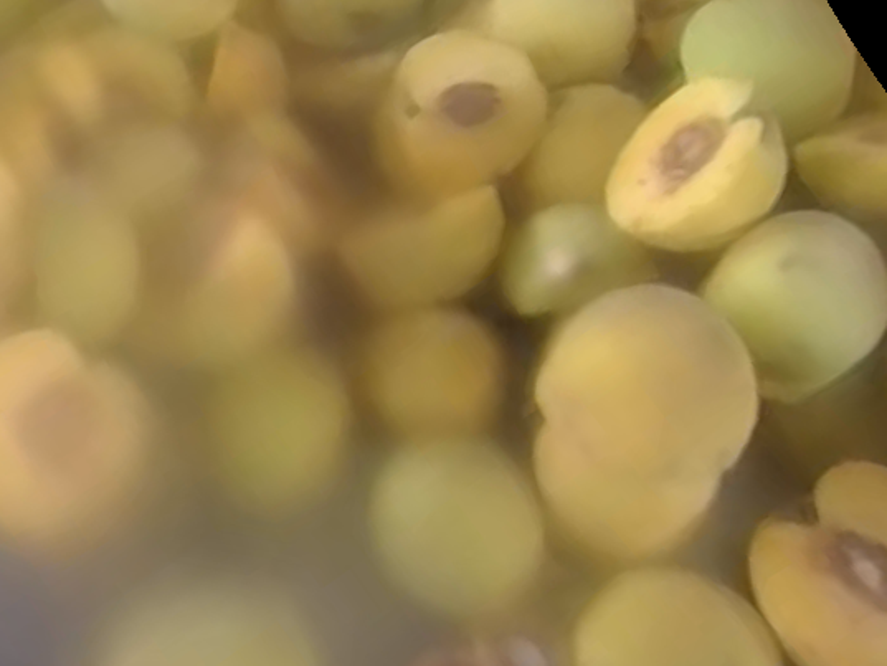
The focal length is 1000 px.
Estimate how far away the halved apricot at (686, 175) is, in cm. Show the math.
Endpoints: (612, 168), (788, 168)
True size ≈ 6.6 cm
Apparent size = 788 - 612 = 176 px
Depth = focal length · true size / apparent size = 1000 · 6.6 / 176 = 37.5 cm
